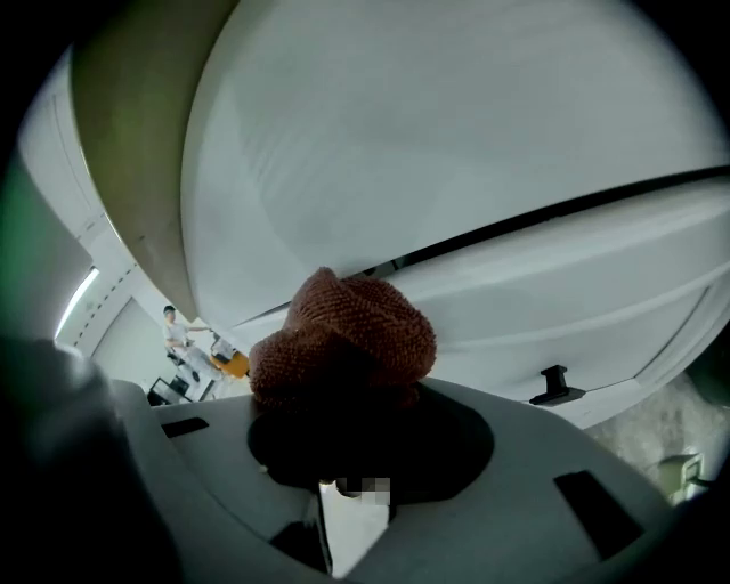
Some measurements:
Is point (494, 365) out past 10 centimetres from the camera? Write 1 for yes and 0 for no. 0
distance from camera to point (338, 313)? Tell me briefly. The camera sees point (338, 313) at a depth of 7.4 centimetres.
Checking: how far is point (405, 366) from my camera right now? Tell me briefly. The photo places point (405, 366) at a depth of 7.2 centimetres.
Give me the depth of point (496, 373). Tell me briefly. The photo places point (496, 373) at a depth of 7.3 centimetres.
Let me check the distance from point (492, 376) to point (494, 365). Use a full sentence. Taking depth into account, point (492, 376) and point (494, 365) are 1.5 centimetres apart.
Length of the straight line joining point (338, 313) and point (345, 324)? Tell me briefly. The Euclidean distance from point (338, 313) to point (345, 324) measures 0.6 centimetres.
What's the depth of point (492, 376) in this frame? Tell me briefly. Looking through the camera, point (492, 376) is about 7.6 centimetres away.
